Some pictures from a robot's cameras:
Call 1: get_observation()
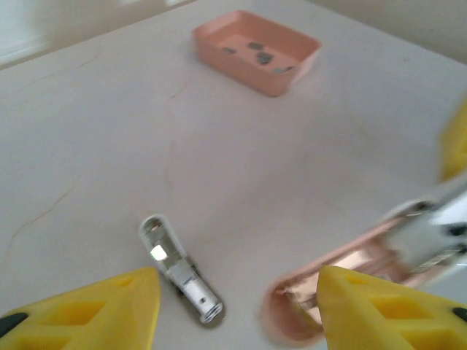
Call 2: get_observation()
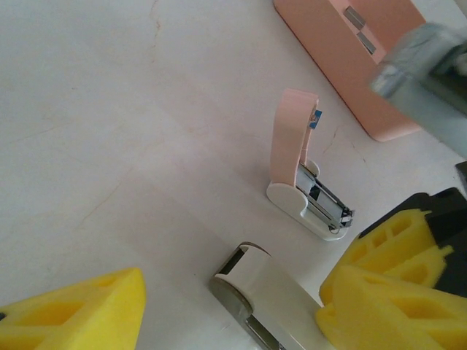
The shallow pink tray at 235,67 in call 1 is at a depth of 0.437 m.
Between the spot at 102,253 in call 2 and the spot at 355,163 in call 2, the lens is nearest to the spot at 102,253 in call 2.
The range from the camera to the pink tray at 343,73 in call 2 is 0.236 m.
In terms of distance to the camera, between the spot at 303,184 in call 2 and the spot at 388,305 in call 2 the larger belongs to the spot at 303,184 in call 2.
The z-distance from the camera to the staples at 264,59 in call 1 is 0.493 m.
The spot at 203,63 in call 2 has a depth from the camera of 0.198 m.
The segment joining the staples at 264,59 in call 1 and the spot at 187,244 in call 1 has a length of 0.355 m.
